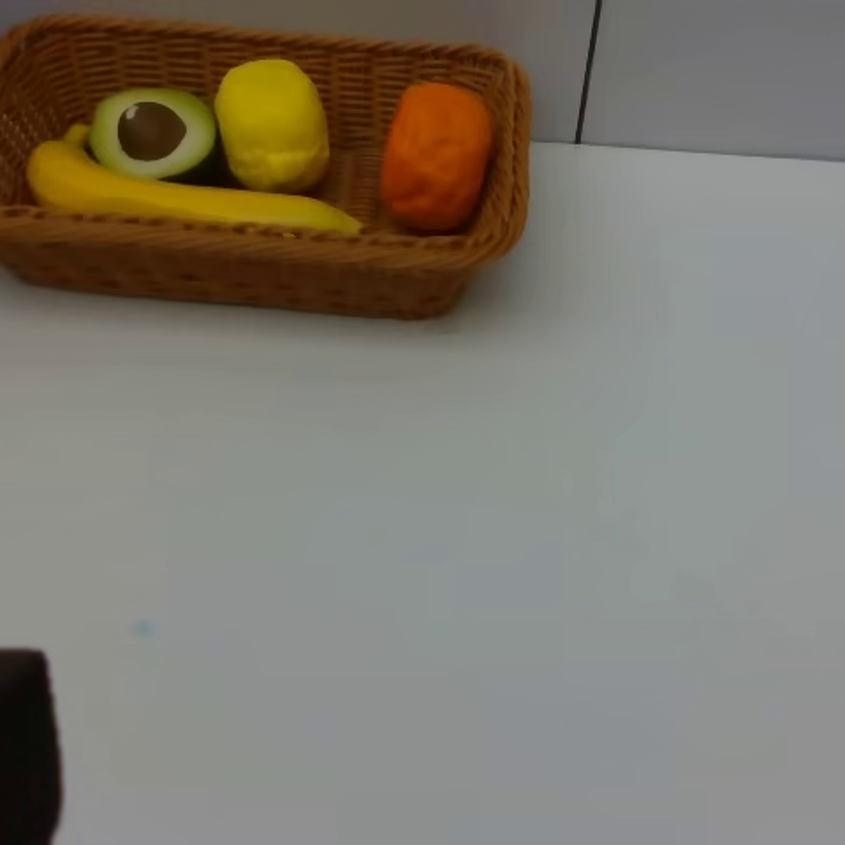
In the real world, how wide is the halved avocado? Roughly is fine.
Answer:
roughly 0.07 metres
How wide does the lemon measure? Roughly is fine.
Answer:
Something like 0.06 metres.
